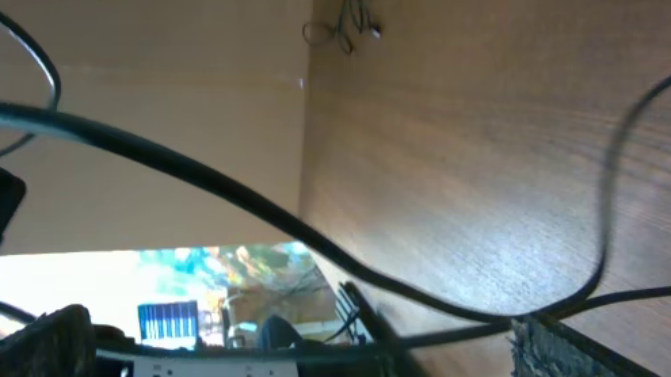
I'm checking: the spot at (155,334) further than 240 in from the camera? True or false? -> false
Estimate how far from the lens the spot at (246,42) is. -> 94.7 cm
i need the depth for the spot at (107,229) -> 97.8 cm
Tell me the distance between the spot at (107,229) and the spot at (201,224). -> 20.9 cm
